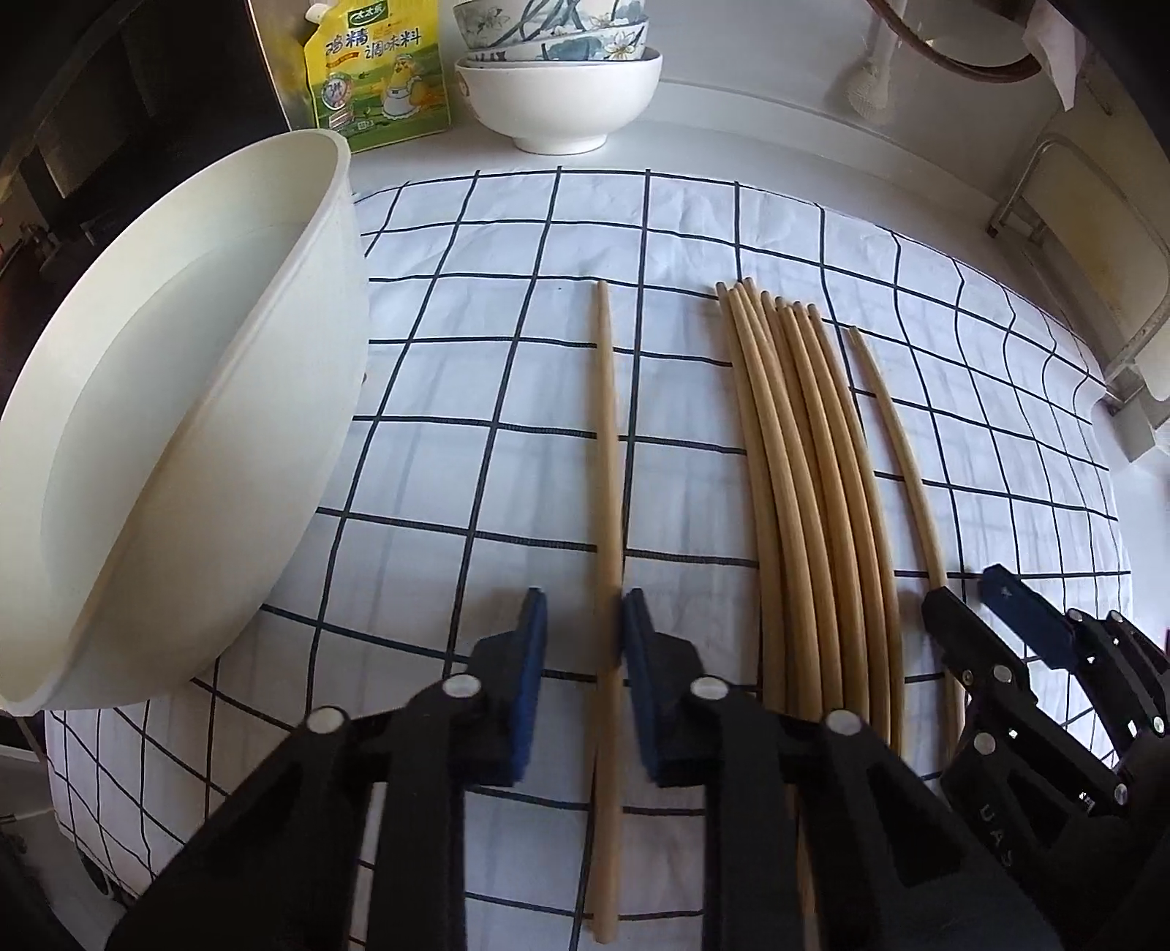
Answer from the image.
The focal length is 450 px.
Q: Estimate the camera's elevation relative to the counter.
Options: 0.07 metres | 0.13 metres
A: 0.13 metres
